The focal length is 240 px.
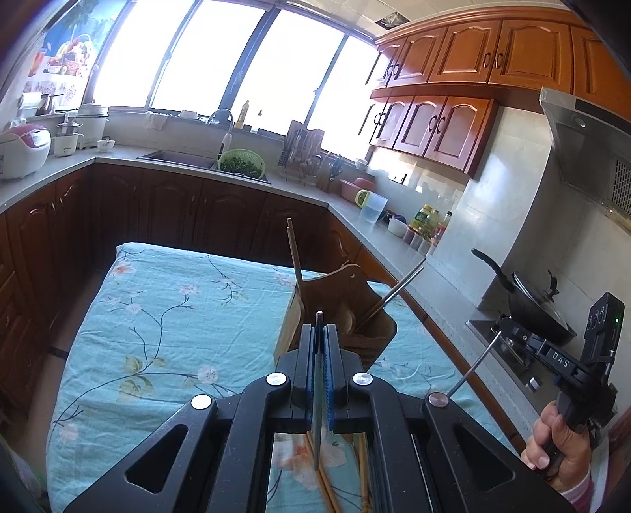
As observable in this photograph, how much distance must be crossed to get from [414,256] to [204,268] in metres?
0.90

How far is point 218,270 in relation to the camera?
20.25 inches

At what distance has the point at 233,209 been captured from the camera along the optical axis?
123.1cm

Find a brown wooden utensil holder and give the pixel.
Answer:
[351, 312]

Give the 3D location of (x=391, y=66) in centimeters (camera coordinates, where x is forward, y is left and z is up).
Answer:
(117.3, -49.6, 138.6)

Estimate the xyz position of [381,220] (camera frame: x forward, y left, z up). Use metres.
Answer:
(1.550, -0.411, 0.327)

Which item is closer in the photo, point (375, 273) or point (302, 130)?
point (375, 273)

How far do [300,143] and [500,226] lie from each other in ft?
4.24

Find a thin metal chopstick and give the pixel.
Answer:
(318, 426)

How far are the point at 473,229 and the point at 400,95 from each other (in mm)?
1077

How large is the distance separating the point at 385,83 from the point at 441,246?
1.17 m

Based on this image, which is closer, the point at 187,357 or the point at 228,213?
the point at 187,357

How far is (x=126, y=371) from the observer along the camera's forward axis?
23.3cm

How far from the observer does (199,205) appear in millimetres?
1150

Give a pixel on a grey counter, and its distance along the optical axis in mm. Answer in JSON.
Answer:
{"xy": [355, 221], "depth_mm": 1222}

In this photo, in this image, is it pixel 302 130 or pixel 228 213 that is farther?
pixel 302 130

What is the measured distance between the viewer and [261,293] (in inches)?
20.14

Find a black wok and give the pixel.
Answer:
(532, 304)

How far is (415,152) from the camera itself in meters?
1.16

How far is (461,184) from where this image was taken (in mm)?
1165

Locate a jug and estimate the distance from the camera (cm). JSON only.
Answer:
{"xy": [373, 207], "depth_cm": 133.4}

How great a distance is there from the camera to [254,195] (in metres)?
1.23

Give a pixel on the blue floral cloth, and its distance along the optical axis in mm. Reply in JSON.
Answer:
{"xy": [166, 316], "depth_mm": 350}
